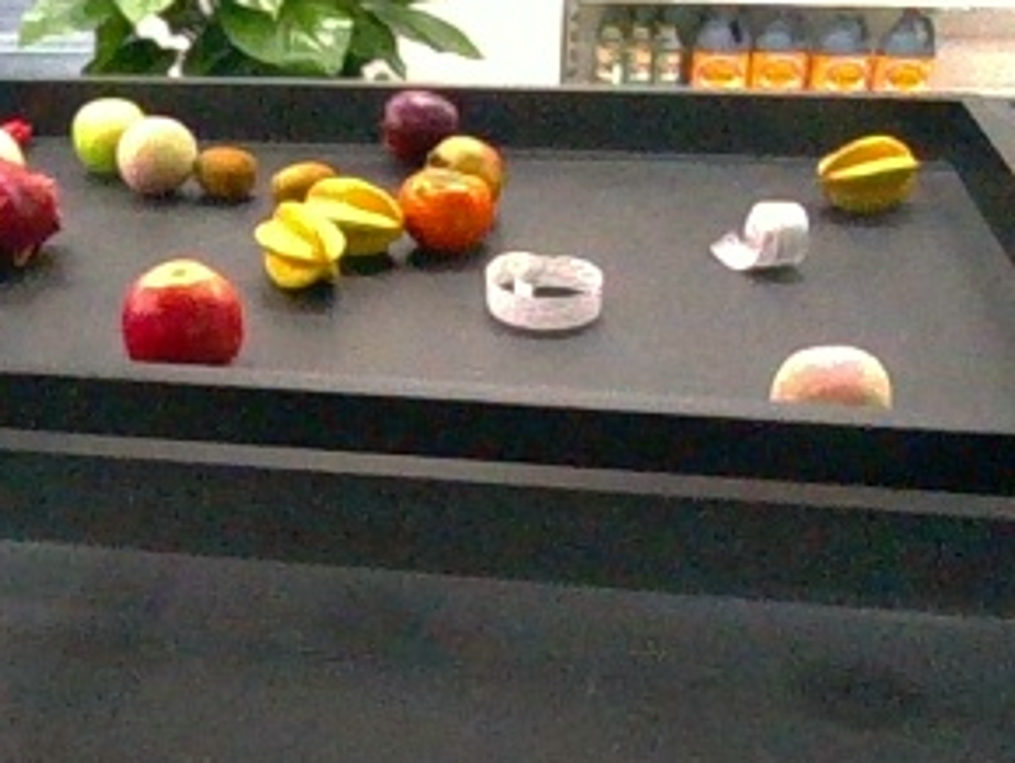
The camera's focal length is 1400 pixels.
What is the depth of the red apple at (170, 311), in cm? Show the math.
True size ≈ 9.1 cm
Edge pixels: (124, 311), (243, 311)
Apparent size = 243 − 124 = 119 px
Depth = focal length × true size / apparent size = 1400 × 9.1 / 119 = 107.1 cm
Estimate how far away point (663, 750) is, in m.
0.72
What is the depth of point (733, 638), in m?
0.79
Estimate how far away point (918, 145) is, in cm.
147.6
